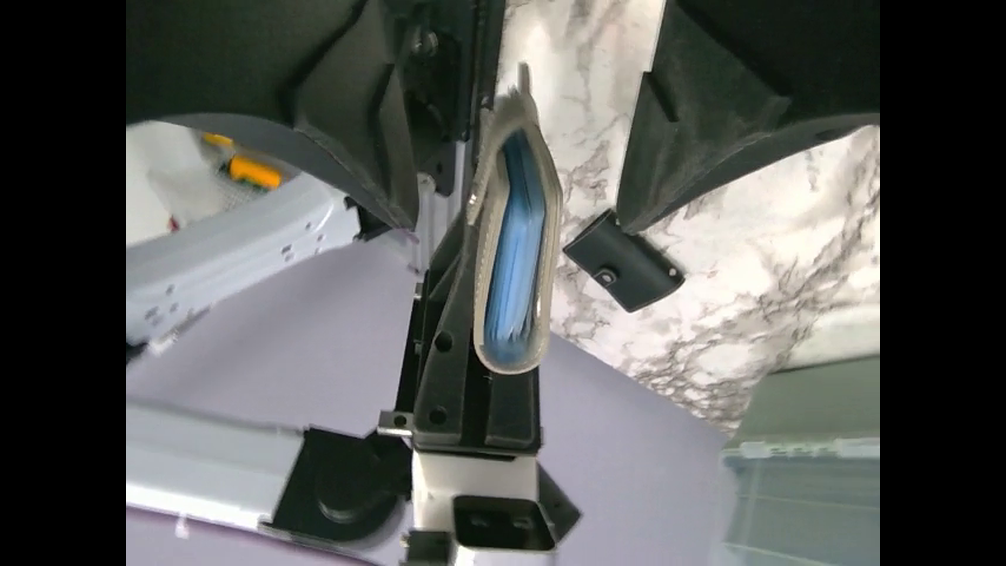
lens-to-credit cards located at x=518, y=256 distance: 138 millimetres
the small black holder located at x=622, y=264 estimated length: 105 millimetres
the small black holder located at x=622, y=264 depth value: 467 millimetres
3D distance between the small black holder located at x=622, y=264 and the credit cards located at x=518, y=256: 351 millimetres
